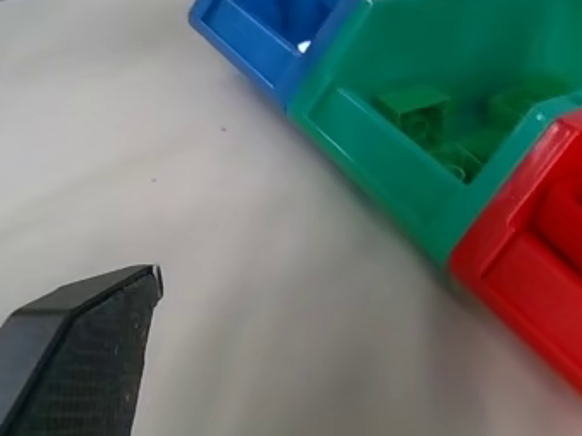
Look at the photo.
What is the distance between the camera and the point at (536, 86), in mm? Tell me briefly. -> 369 mm, roughly.
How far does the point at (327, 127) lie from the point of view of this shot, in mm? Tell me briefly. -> About 300 mm.
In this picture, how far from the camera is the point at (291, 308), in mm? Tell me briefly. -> Estimated at 265 mm.
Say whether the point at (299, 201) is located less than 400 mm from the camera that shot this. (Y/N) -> Y.
